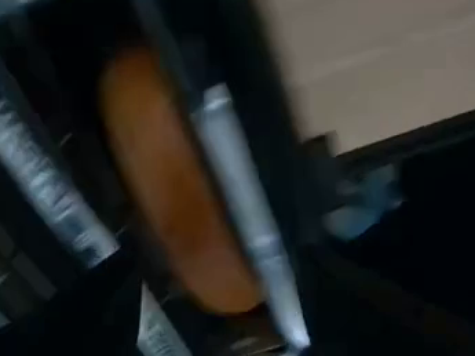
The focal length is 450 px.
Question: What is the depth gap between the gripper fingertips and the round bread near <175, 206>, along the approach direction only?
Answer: 0.012 m from the fingertips.

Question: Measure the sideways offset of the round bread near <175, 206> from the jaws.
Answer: Maybe 0.013 m left.

